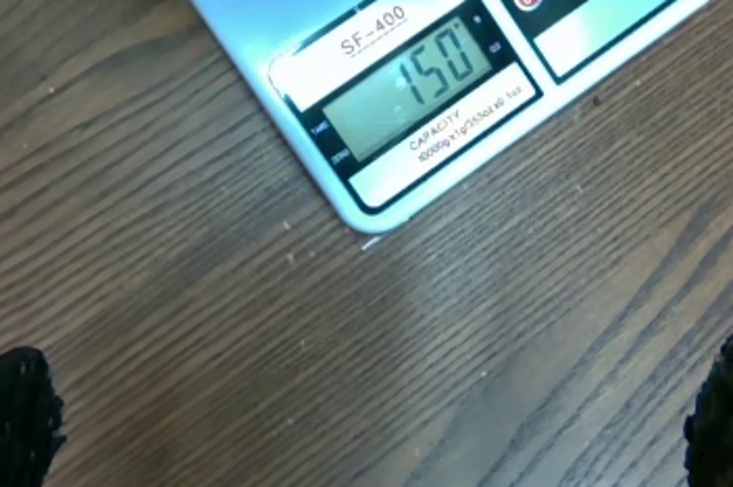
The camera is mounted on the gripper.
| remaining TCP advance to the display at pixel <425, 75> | 128 mm |
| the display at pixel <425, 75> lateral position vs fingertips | 12 mm right |
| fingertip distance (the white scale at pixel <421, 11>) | 138 mm |
